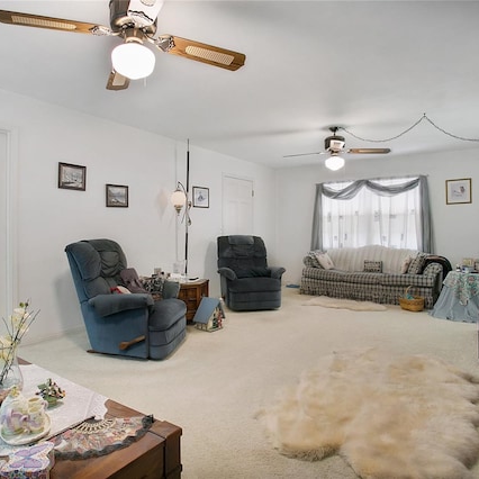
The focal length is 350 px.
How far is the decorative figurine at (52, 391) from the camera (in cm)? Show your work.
Edge pixels: (41, 383), (60, 403)
Physical size ≈ 12.4 cm
Apparent size = √((60 - 41)² + (403 - 383)²) = 28 px
Depth = focal length × physical size / apparent size = 350 × 12.4 / 28 = 155.0 cm
